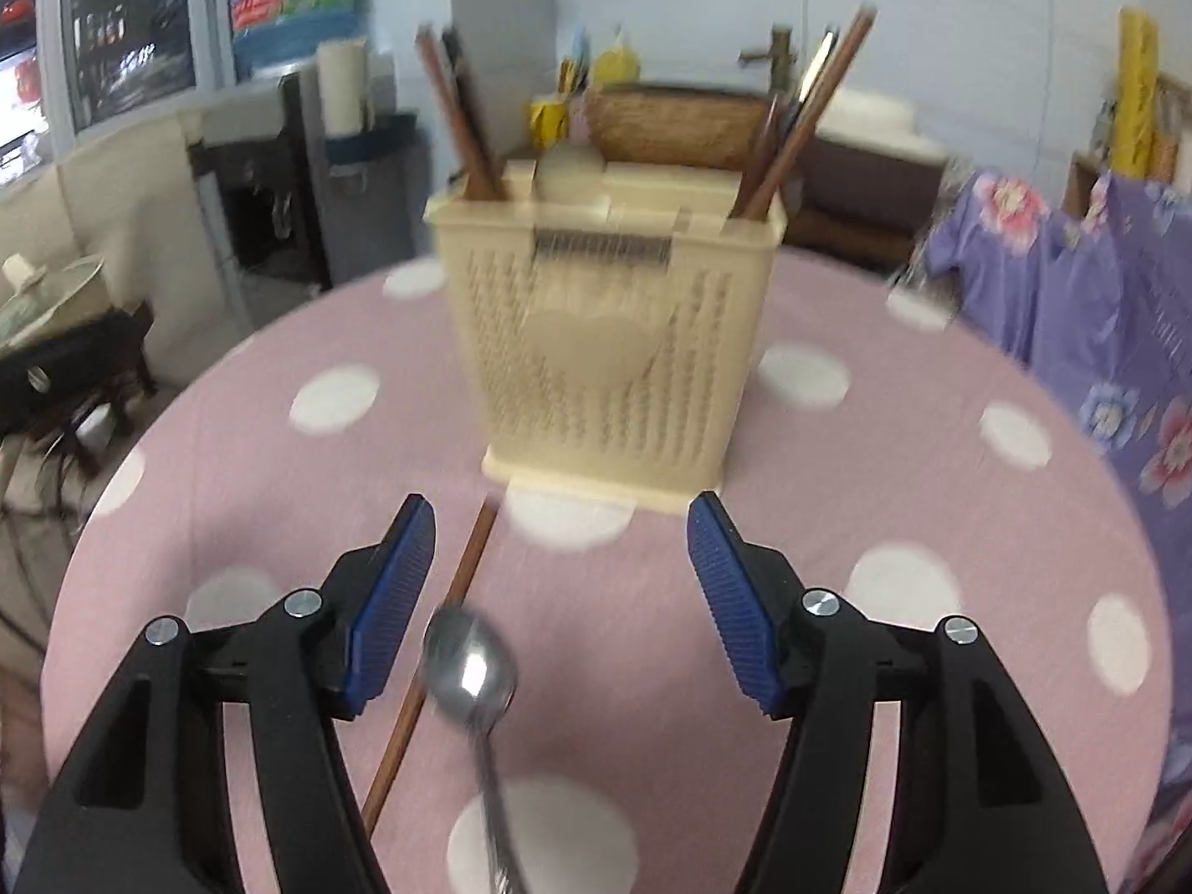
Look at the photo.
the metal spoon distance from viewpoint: 17.6 cm
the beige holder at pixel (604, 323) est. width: 13.0 cm
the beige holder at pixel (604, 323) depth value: 20.5 cm
